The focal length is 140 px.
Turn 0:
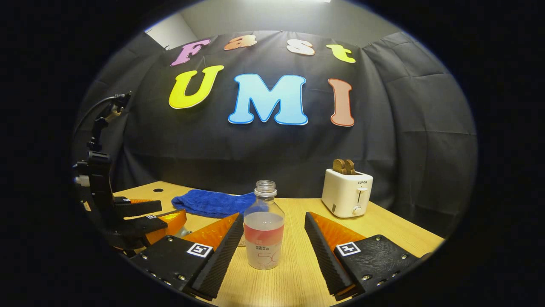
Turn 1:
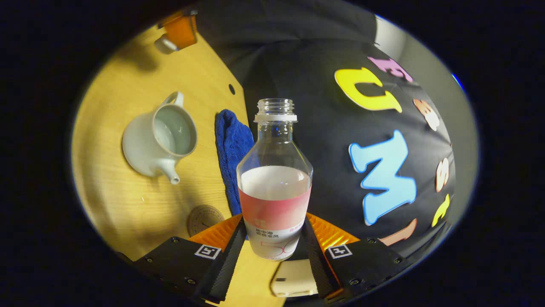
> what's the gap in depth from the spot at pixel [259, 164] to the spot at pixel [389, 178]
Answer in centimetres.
about 29.2 centimetres
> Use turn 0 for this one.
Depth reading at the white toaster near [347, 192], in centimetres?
about 34.1 centimetres
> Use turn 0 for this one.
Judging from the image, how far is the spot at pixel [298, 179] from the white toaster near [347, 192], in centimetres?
about 27.6 centimetres
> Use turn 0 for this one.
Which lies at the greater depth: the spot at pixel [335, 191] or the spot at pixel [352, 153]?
the spot at pixel [352, 153]
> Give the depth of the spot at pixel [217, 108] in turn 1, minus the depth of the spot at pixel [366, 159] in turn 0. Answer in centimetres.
-21.6 centimetres
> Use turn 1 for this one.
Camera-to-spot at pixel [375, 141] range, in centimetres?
about 42.5 centimetres
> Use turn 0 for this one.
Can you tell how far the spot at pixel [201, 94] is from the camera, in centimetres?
about 58.0 centimetres
